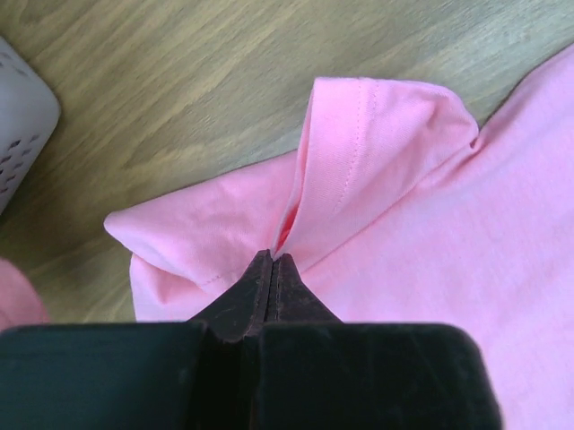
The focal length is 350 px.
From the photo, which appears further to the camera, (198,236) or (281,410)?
(198,236)

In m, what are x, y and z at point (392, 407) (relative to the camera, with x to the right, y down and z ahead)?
(0.009, 0.016, 0.029)

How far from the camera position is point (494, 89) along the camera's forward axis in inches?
5.67

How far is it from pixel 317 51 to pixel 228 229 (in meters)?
0.095

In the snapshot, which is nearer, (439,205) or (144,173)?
(439,205)

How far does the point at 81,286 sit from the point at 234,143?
147 millimetres

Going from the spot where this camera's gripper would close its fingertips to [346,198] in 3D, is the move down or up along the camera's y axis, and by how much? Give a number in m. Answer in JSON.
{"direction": "up", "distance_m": 0.026}

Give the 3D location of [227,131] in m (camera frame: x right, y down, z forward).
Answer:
(-0.031, -0.045, 0.177)

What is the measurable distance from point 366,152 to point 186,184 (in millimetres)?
100

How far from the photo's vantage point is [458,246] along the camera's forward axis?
6.33 inches

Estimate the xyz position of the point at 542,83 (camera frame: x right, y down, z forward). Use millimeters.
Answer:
(98, -53, 135)

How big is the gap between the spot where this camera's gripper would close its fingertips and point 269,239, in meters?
0.028

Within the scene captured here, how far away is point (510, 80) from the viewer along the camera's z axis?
142 mm

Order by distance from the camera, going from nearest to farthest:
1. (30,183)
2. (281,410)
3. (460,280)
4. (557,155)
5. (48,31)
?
(281,410) → (557,155) → (460,280) → (48,31) → (30,183)

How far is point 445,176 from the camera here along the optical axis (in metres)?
0.153

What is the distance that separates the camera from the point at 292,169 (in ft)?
0.556

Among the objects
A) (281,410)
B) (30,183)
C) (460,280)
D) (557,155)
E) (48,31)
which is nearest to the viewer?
(281,410)

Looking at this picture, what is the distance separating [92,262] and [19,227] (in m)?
0.059

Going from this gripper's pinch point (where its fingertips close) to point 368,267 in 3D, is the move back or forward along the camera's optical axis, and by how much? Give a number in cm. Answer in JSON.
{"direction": "forward", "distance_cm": 2.5}

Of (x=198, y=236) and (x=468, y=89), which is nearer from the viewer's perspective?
(x=468, y=89)

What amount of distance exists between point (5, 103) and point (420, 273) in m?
0.204

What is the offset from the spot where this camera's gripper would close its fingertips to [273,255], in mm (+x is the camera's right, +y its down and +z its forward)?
(-1, -2, -12)

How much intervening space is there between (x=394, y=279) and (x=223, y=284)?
0.282ft

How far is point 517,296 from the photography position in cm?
16.1

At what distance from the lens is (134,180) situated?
0.198 meters

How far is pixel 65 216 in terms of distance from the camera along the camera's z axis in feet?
0.716

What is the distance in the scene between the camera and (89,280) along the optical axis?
0.746 ft
